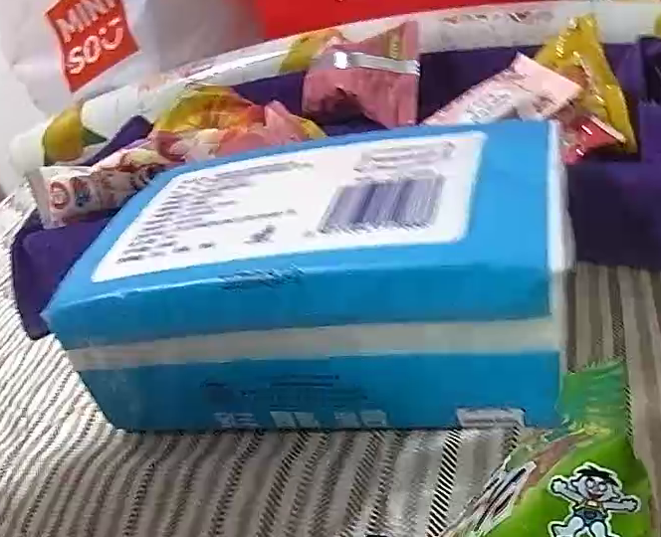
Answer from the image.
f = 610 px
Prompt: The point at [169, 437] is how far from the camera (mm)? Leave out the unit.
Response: 197

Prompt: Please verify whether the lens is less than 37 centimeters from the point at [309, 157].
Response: yes

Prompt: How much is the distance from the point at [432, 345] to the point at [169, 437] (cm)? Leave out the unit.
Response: 10.1

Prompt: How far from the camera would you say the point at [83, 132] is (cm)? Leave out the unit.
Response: 50.8

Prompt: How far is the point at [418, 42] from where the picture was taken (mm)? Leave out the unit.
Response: 397

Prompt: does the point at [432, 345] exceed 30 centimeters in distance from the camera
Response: no

